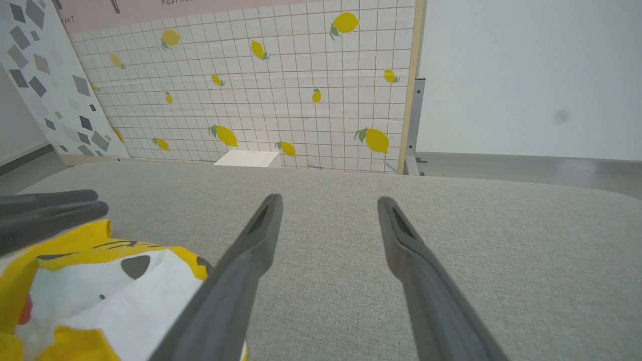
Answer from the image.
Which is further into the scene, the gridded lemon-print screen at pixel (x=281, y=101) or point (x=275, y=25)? the gridded lemon-print screen at pixel (x=281, y=101)
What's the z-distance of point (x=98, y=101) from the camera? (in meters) 1.030 m
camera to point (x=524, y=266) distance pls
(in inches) 8.7 in
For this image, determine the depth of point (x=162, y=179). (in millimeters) 406 mm
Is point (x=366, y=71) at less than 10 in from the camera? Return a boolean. false
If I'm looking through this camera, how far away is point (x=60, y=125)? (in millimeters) 1162 mm
